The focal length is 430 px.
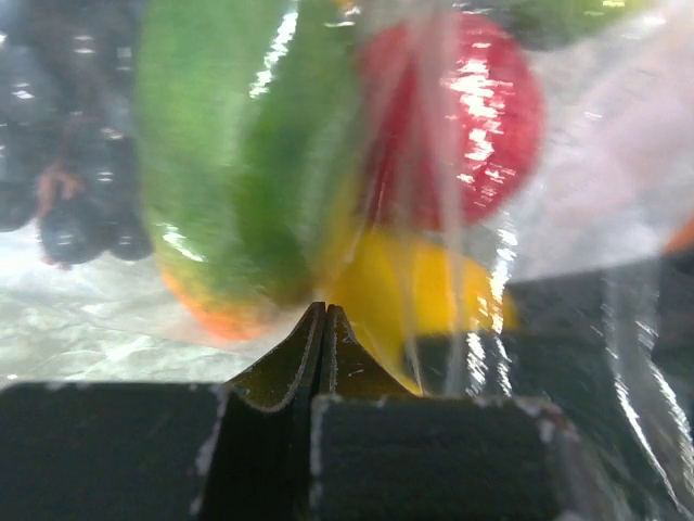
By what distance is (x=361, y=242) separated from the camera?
19.3 centimetres

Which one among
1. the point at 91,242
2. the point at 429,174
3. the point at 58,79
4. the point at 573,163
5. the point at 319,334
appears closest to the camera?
the point at 319,334

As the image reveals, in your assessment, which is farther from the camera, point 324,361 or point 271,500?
point 324,361

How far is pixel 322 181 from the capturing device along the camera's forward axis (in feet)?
0.563

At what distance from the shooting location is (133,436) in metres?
0.031

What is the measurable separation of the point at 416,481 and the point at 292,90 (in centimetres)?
14.6

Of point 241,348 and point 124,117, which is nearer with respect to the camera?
point 124,117

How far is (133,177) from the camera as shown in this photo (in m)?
0.151

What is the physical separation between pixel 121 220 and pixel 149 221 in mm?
10

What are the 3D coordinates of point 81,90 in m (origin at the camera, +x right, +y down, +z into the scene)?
(-0.086, -0.056, 0.136)

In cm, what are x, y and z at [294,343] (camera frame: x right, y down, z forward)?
(-1.2, 2.0, 10.4)

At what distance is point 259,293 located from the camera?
0.182 metres

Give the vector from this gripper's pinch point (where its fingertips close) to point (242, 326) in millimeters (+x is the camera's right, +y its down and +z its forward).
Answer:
(-40, 10, 38)

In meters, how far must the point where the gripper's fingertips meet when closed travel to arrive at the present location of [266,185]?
0.055

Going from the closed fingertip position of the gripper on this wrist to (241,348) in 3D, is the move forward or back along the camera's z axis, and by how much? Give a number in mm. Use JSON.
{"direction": "forward", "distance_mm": 49}

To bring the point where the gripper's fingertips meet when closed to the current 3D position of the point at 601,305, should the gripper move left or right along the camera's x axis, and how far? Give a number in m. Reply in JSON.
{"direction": "right", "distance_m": 0.104}

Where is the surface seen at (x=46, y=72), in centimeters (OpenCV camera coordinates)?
(-9.5, -6.0, 13.3)

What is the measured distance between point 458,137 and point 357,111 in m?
0.043

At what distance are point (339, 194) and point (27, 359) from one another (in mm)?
146

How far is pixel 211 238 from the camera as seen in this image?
6.50 inches

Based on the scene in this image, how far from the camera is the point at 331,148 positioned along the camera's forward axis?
0.167 metres

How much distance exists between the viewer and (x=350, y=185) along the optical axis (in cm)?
17.9

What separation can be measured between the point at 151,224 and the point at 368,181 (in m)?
0.088

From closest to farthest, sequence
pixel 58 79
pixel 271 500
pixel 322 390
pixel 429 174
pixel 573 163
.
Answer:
pixel 271 500 → pixel 322 390 → pixel 58 79 → pixel 429 174 → pixel 573 163

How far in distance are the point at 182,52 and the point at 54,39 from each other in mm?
38

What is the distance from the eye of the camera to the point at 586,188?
0.216 meters
